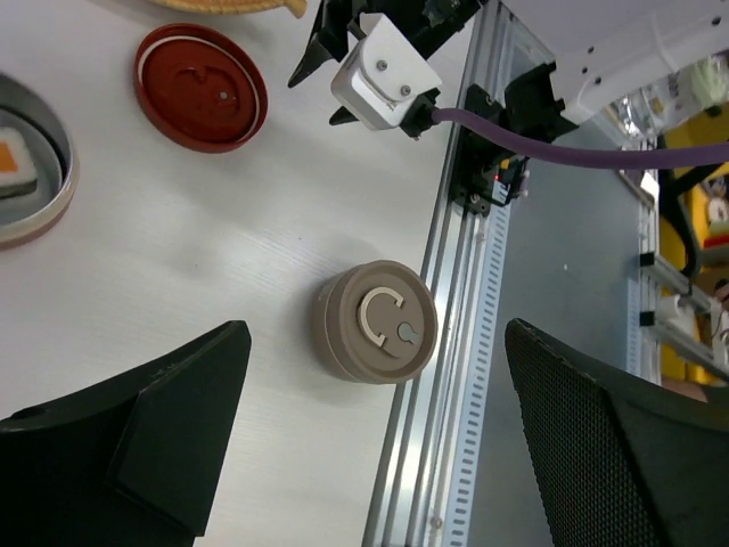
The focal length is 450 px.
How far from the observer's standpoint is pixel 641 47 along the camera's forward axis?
1.406 ft

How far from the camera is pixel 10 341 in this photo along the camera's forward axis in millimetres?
300

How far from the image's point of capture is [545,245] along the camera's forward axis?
0.688 m

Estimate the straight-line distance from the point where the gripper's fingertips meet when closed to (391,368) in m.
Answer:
0.271

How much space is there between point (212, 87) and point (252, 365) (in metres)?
0.260

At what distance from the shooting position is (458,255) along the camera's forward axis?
57.2cm

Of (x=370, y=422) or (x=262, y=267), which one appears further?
(x=370, y=422)

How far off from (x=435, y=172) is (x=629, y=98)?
0.627m

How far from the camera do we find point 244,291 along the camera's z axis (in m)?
0.402

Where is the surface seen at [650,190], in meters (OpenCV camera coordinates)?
(0.599, -0.178, 0.940)

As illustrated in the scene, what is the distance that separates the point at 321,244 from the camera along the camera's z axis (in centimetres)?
45.8

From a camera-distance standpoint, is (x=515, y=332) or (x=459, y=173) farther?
(x=459, y=173)

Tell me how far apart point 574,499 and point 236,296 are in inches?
13.50

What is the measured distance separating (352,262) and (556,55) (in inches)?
24.90

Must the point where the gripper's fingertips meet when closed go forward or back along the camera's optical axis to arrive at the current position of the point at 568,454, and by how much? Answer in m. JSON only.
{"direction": "back", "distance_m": 0.049}

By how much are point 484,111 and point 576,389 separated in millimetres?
617

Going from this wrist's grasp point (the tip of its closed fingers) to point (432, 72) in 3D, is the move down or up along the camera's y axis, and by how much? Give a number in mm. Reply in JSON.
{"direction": "up", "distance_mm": 136}

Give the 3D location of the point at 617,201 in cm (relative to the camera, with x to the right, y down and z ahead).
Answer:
(48.0, -14.2, 85.6)

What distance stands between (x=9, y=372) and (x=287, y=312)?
21.0 cm

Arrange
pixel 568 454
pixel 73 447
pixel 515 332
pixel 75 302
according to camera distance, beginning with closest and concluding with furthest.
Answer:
pixel 73 447 → pixel 568 454 → pixel 515 332 → pixel 75 302

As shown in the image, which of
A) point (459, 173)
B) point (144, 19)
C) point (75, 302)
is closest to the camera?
point (75, 302)

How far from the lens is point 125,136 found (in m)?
0.366

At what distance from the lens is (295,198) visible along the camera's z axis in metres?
0.450

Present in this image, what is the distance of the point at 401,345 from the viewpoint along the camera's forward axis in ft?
1.366

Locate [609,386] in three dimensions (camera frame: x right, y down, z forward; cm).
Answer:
(4.8, 2.2, 8.8)

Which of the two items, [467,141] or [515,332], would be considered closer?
[515,332]

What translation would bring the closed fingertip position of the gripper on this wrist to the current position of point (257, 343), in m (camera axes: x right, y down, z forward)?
(-0.102, 0.043, 0.251)
